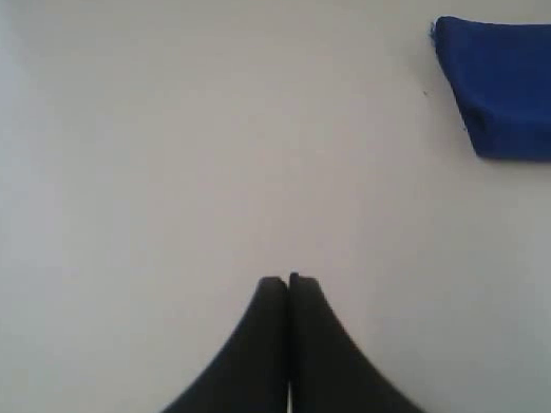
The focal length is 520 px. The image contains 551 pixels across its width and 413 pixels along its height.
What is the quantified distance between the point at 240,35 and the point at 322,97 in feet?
0.406

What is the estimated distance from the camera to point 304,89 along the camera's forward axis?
1.316 feet

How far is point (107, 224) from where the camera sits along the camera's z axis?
30.1cm

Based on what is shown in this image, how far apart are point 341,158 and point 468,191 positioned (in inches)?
3.19

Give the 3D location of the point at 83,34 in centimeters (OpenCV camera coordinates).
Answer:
(-17.3, -15.6, 46.7)

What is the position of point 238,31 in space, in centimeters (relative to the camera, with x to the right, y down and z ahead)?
(-3.4, -16.1, 47.1)

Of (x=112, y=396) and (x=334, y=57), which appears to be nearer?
(x=112, y=396)

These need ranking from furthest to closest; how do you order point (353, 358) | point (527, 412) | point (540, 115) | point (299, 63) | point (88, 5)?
point (88, 5)
point (299, 63)
point (540, 115)
point (527, 412)
point (353, 358)

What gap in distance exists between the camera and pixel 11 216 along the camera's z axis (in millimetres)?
307

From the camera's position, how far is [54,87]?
0.404 meters

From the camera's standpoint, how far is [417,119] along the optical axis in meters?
0.370

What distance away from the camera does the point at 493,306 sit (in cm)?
26.1

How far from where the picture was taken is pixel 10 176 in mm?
331

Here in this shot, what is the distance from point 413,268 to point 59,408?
17.9 centimetres

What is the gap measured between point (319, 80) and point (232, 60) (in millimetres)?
79

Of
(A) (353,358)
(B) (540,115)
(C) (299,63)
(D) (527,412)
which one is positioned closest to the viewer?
(A) (353,358)

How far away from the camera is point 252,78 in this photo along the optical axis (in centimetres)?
41.3

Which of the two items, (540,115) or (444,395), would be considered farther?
(540,115)

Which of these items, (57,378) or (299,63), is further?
(299,63)

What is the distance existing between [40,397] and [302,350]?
18.7 centimetres

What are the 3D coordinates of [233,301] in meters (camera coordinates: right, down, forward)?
(-0.021, 0.047, 0.264)

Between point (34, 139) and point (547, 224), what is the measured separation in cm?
33.0

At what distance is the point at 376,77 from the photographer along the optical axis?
0.411 metres
